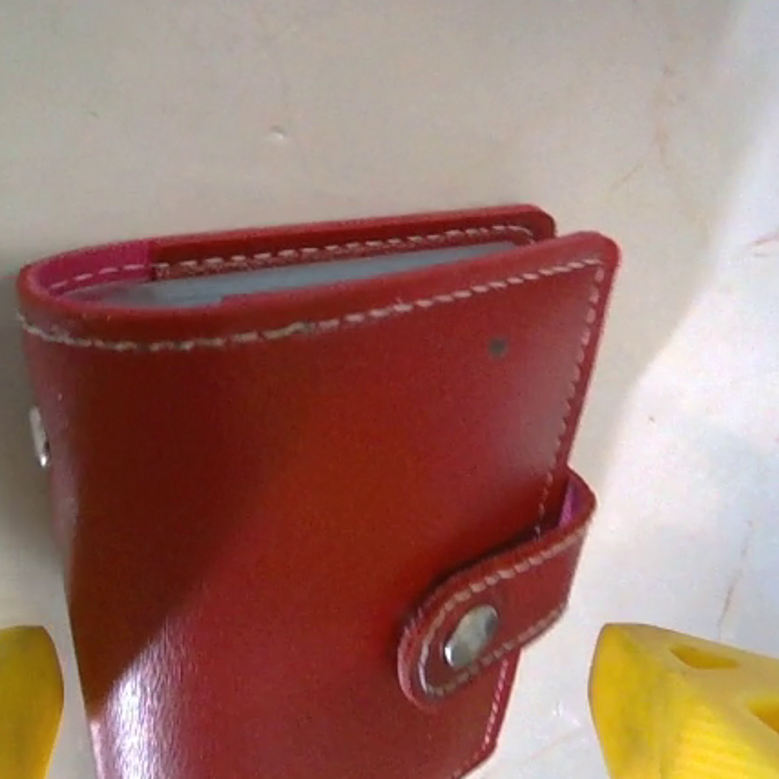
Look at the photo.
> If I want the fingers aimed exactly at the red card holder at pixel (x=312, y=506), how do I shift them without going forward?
The sideways and vertical offset from the gripper's axis to the red card holder is 0.2 cm to the left and 2.7 cm up.
